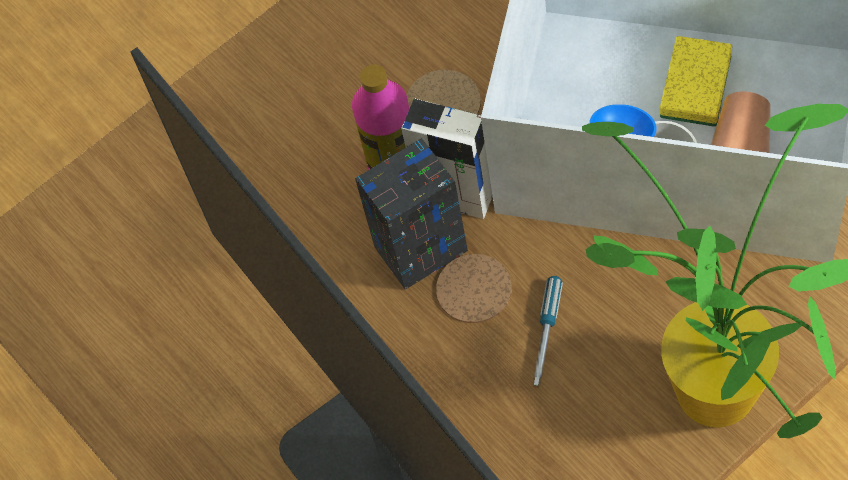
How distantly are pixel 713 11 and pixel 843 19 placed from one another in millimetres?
156

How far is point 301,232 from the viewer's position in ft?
7.058

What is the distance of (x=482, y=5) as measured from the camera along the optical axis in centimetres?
227.8

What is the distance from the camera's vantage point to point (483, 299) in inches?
81.84

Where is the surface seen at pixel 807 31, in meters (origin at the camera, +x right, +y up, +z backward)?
(0.469, 0.255, -2.170)

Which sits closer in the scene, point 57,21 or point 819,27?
point 819,27

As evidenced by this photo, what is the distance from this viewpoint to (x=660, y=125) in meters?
2.069

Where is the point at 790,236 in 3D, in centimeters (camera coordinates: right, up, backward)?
(41.8, 0.4, -202.2)

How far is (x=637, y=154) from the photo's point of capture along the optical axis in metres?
1.937

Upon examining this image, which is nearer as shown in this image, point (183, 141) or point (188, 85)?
point (183, 141)

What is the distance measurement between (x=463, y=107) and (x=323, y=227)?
0.766 ft

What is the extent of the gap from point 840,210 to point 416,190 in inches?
18.34

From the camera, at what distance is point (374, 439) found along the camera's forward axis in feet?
6.447

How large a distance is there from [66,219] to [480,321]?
1.764ft

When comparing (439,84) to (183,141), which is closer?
(183,141)

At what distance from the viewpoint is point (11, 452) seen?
272.8cm

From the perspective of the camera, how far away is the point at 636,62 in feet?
7.250
